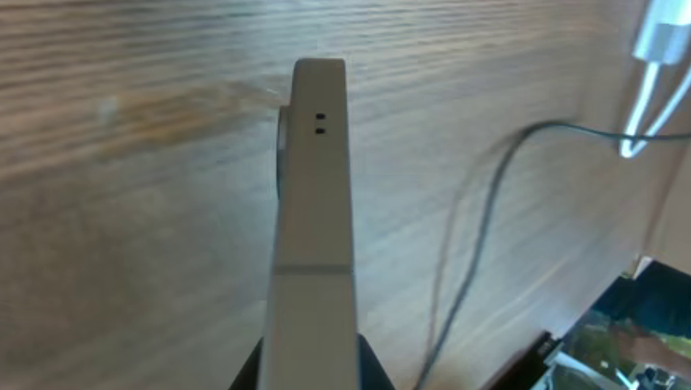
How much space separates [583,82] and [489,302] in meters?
0.178

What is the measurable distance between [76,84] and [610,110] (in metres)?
0.430

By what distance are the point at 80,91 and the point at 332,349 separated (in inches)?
3.78

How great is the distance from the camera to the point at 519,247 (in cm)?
40.7

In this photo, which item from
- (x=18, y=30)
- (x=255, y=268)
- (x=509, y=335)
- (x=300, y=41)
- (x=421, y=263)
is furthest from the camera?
(x=509, y=335)

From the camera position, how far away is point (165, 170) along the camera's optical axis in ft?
0.486

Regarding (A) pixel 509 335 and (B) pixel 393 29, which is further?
(A) pixel 509 335

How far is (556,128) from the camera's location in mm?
363

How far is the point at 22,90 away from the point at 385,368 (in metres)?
0.262

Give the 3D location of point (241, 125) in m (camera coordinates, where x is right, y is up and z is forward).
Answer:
(-0.034, 0.023, 0.162)

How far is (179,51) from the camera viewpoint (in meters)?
0.137

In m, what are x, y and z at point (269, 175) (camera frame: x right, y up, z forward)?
(-0.027, 0.007, 0.181)

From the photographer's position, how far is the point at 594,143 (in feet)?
1.447

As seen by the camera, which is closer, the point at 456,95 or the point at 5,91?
the point at 5,91

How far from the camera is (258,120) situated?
0.167 m

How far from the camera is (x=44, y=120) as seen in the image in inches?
4.66

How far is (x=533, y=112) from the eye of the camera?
324 millimetres

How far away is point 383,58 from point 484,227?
0.175 meters

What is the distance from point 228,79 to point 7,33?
6.0 cm

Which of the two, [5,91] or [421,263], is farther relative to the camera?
[421,263]

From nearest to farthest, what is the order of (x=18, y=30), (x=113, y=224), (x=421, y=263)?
(x=18, y=30)
(x=113, y=224)
(x=421, y=263)

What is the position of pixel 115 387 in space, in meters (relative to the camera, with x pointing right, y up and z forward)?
(-0.077, -0.064, 0.167)

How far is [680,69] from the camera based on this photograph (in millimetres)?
553
